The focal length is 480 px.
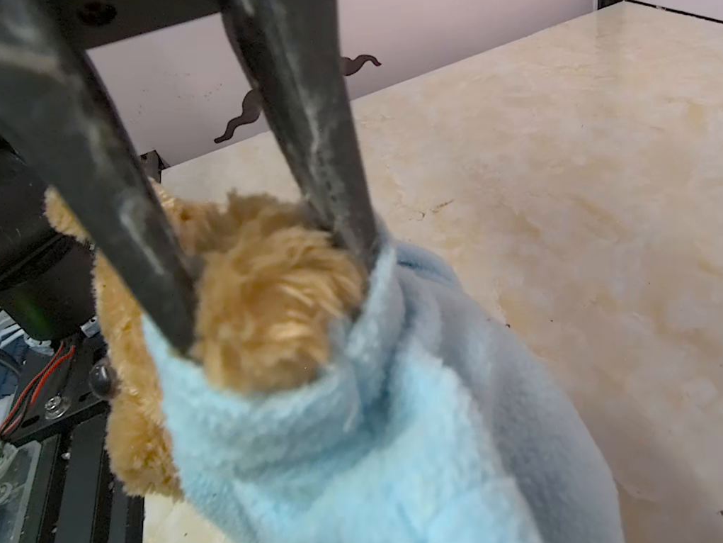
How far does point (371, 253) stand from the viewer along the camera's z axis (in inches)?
3.36

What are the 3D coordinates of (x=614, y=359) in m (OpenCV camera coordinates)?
(0.147, 0.047, 0.260)

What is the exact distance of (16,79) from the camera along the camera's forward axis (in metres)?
0.066

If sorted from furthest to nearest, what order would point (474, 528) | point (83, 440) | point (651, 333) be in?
point (83, 440) → point (651, 333) → point (474, 528)

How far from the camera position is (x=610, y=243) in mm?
323

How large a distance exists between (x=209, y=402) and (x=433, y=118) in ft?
1.678

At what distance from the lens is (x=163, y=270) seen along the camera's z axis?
0.075 metres

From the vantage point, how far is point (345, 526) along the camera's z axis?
0.237 ft

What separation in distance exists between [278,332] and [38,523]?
0.303 meters

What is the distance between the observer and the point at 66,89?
68 millimetres

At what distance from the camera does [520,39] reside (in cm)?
65.0

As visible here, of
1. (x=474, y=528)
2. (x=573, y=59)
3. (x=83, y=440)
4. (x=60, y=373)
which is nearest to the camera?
(x=474, y=528)

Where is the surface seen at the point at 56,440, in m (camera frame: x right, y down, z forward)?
(-0.190, 0.099, 0.338)

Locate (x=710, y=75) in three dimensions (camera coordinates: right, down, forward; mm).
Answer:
(369, -194, 448)

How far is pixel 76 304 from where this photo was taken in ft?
1.226

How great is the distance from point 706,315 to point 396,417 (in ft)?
0.899

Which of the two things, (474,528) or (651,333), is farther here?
(651,333)

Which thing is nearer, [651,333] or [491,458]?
[491,458]

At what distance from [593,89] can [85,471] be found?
545mm

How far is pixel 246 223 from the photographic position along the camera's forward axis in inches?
3.32

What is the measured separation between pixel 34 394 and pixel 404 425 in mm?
346

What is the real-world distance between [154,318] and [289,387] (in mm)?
23

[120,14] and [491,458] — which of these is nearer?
[491,458]
